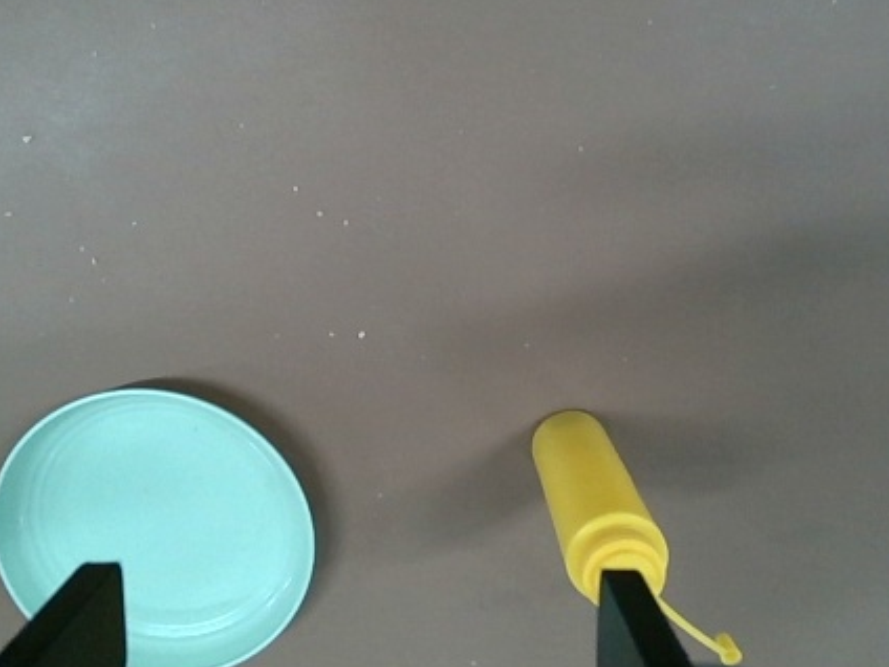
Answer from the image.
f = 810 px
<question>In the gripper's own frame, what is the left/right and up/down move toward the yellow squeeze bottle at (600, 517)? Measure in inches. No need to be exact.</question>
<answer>4 in right, 3 in down</answer>
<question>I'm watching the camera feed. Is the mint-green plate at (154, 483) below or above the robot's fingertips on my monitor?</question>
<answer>above</answer>
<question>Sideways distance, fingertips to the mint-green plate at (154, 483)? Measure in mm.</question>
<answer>155 mm left</answer>
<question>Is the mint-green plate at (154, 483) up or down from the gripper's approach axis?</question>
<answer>down</answer>
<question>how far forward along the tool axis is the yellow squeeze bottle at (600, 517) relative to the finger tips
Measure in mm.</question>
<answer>209 mm</answer>
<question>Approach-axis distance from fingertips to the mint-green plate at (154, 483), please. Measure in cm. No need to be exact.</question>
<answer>34 cm</answer>
